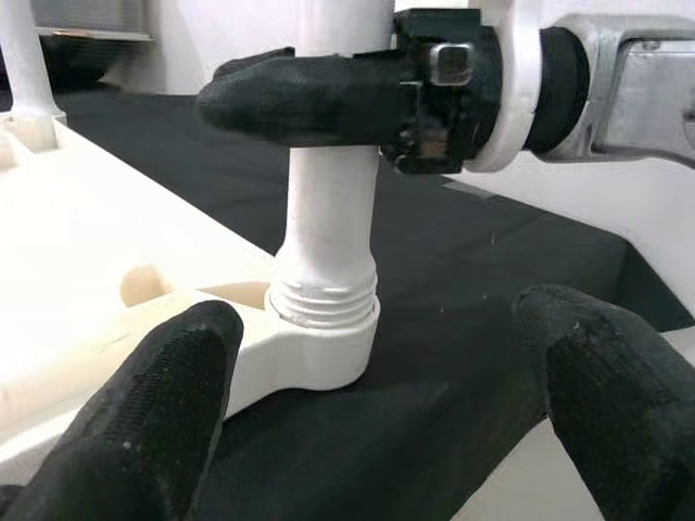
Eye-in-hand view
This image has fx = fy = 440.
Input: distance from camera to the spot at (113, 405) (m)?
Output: 0.063 m, roughly.
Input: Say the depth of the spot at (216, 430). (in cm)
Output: The camera is 8.5 cm from the spot at (216, 430).
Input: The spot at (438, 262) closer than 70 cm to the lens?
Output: Yep
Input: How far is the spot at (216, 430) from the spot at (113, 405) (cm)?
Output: ~2.7 cm
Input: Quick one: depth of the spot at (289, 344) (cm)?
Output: The camera is 22.5 cm from the spot at (289, 344).
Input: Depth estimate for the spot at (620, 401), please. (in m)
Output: Approximately 0.067 m.
